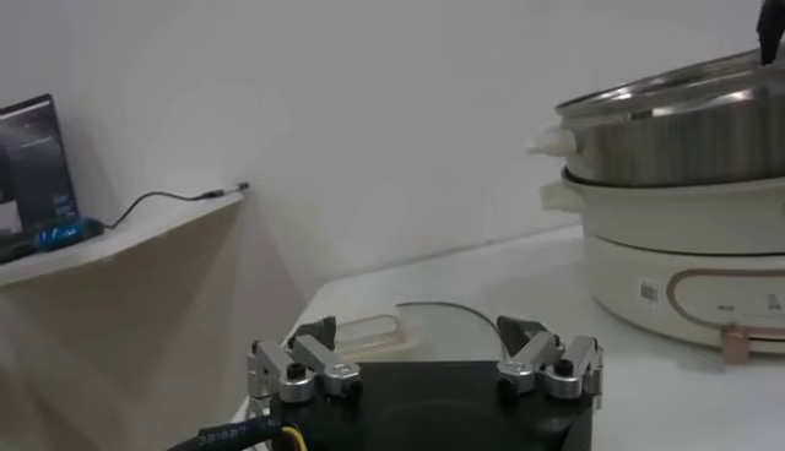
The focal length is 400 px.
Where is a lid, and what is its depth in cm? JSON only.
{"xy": [726, 80], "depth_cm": 26.1}
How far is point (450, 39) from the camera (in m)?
0.642
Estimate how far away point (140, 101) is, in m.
0.726
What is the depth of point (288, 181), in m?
0.734
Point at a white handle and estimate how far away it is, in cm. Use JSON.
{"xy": [555, 142], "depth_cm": 39.2}
